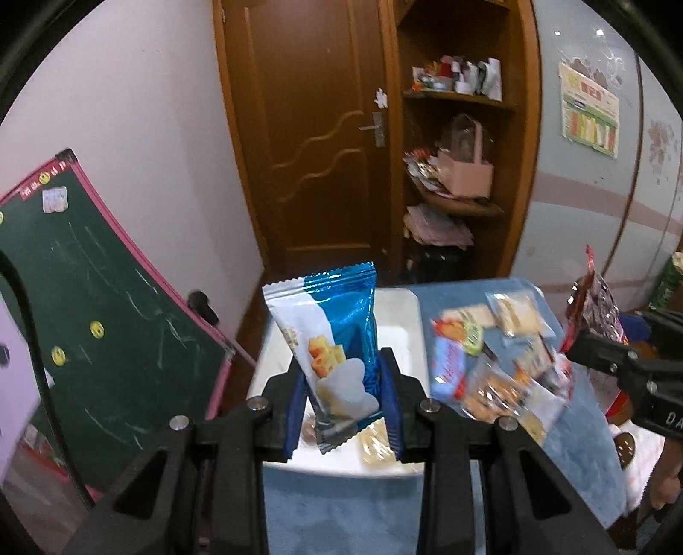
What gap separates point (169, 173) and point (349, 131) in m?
0.899

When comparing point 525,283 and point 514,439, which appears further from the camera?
point 525,283

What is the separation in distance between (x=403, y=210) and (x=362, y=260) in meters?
0.436

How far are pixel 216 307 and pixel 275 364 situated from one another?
2.768 feet

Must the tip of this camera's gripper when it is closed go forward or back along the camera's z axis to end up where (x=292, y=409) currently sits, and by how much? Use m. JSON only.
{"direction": "back", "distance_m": 0.048}

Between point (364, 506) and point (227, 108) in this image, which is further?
point (227, 108)

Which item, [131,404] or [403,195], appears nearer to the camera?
[131,404]

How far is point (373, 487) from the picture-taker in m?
0.289

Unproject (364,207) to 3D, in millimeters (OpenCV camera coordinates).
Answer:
(144, -477, 1471)

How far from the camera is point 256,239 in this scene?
1622 mm

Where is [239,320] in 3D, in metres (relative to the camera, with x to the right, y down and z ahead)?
(-0.549, 0.170, 1.362)

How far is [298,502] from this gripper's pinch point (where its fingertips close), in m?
0.309

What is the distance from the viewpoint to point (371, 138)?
3.961 ft

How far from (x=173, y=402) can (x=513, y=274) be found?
4.107ft

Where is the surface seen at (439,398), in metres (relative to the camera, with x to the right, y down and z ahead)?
(0.156, 0.171, 0.364)

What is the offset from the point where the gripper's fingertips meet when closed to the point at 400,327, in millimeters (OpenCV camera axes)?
(121, 41, 379)

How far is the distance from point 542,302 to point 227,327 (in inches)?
50.93

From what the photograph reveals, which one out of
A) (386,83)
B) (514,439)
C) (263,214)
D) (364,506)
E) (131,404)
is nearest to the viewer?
(514,439)

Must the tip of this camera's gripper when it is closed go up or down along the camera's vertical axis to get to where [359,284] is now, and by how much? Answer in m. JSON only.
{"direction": "up", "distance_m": 0.037}

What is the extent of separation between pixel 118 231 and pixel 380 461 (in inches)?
25.92

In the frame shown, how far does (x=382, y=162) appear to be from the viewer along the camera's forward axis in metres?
1.286

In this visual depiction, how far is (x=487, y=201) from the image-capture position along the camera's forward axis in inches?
34.91

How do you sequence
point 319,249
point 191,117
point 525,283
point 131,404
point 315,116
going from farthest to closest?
point 319,249 > point 315,116 > point 191,117 > point 525,283 > point 131,404

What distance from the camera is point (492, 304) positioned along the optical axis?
518mm

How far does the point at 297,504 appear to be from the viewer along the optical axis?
27.4 cm

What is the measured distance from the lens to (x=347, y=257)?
1.703 metres

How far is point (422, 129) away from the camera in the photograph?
1121mm
